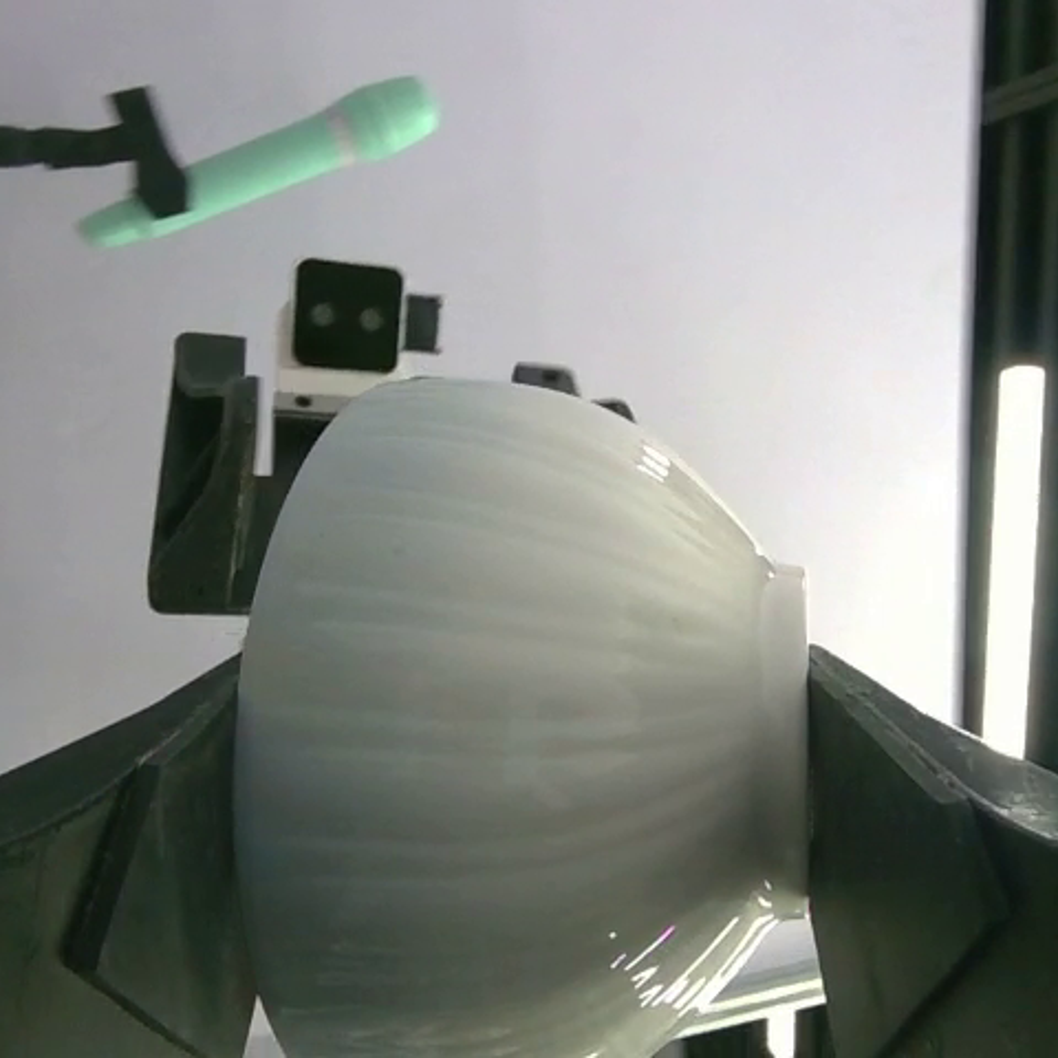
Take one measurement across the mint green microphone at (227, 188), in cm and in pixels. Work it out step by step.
Real size ≈ 22.7 cm
Endpoints: (103, 246), (428, 97)
Size in the image = √((428 − 103)² + (246 − 97)²) = 358 px
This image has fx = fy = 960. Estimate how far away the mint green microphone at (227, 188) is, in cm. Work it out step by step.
Distance = focal length × real size ÷ size in the image = 960 × 22.7 ÷ 358 = 60.9 cm
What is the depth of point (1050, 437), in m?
2.067
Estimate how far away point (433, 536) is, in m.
0.120
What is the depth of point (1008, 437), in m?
2.176
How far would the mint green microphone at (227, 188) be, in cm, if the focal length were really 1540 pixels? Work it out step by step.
Distance = focal length × real size ÷ size in the image = 1540 × 22.7 ÷ 358 = 97.6 cm
